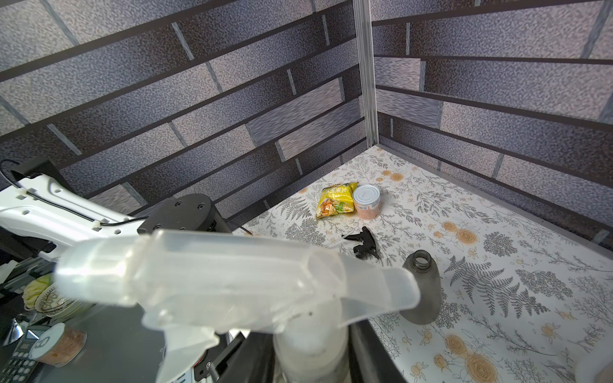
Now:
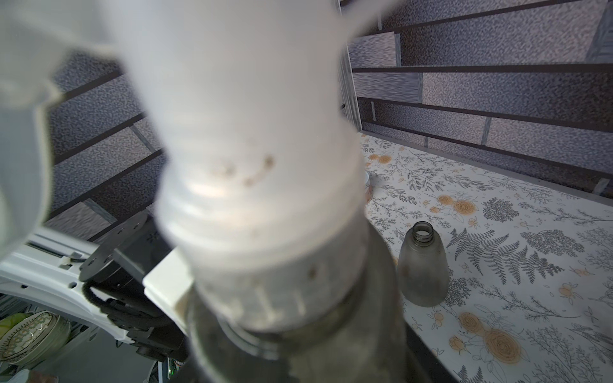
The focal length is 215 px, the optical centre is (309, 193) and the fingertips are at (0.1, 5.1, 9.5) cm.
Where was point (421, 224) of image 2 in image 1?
[422, 251]
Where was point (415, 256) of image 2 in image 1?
[413, 279]
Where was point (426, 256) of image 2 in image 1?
[423, 281]
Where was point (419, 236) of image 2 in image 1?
[418, 263]
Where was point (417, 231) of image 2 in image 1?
[416, 258]
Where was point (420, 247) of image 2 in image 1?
[417, 272]
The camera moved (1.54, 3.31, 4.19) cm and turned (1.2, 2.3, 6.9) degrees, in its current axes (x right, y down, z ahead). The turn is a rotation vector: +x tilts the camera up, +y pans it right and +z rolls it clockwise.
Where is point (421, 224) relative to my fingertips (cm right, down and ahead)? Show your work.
Same point in image 1: (422, 251)
Lens distortion: small, but non-square pixels can throw off triangulation
Estimated depth: about 30.7 cm
Right of the camera: about 16.1 cm
Down from the camera: about 4.1 cm
Offset = (right, down, depth) - fingertips = (16.1, 4.1, 30.7) - (0.1, 5.1, 9.5) = (16.0, -1.0, 21.2) cm
Between the fingers? no
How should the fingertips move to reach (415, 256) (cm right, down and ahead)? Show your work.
Same point in image 1: (413, 279)
Lens distortion: small, but non-square pixels can throw off triangulation
Estimated depth: about 31.1 cm
Right of the camera: about 15.4 cm
Down from the camera: about 8.6 cm
Offset = (right, down, depth) - fingertips = (15.4, 8.6, 31.1) - (0.1, 5.1, 9.5) = (15.3, 3.5, 21.6) cm
Between the fingers? no
